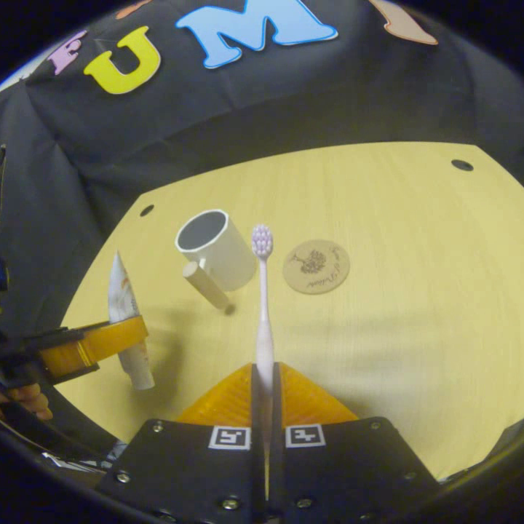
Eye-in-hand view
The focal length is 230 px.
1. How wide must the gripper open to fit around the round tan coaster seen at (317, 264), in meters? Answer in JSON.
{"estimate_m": 0.090}
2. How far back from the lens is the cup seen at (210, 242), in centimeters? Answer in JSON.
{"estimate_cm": 26.3}
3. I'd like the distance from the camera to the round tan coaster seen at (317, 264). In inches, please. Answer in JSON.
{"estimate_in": 12.2}
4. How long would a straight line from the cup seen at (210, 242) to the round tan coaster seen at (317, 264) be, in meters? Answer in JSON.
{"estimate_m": 0.144}
